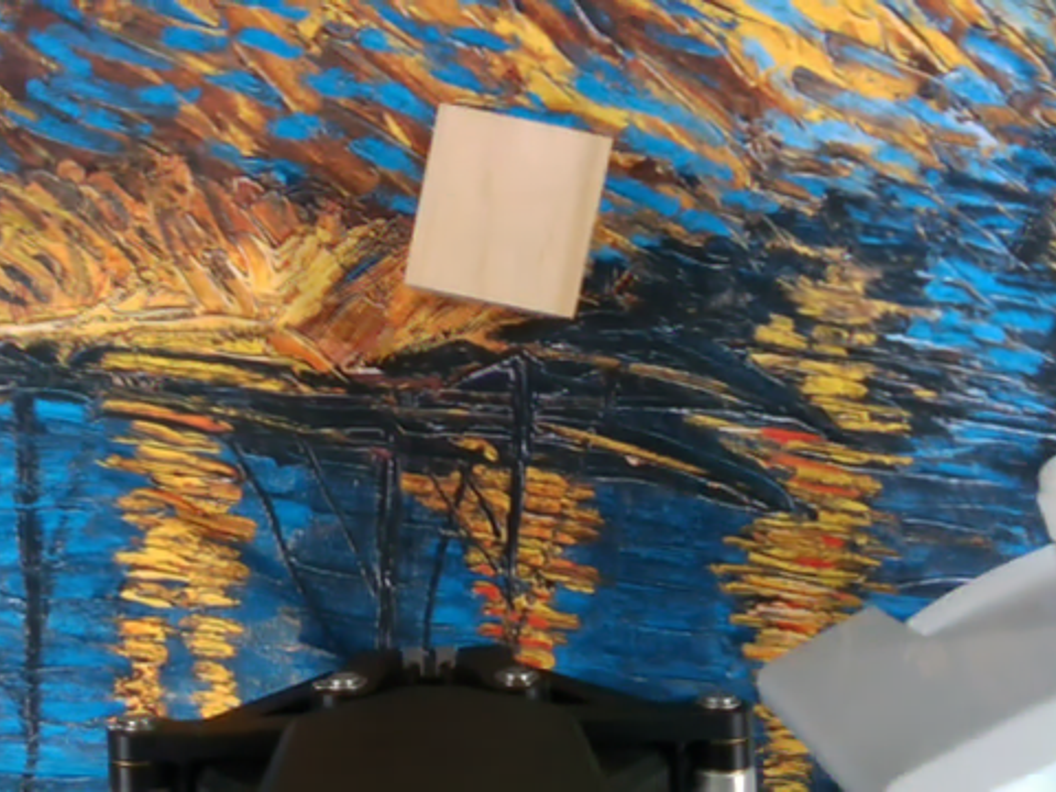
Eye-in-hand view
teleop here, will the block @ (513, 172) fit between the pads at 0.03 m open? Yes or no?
no
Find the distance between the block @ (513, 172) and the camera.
0.337 m
